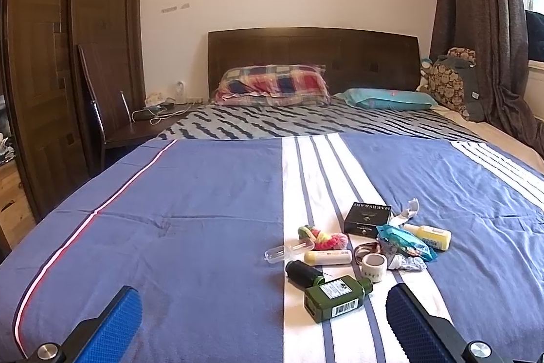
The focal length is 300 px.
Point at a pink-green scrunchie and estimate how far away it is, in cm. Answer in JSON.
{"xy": [322, 238], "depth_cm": 43.3}
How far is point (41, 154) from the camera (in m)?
1.138
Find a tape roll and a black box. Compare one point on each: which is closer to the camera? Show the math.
Tape roll: at (374, 266), depth ≈ 38.0 cm
Black box: at (368, 218), depth ≈ 46.7 cm
Compare the depths: 38.0 < 46.7
Answer: tape roll
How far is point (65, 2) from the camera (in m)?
1.052
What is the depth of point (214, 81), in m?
1.913
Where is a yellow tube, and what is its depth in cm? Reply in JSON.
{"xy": [429, 237], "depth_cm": 41.5}
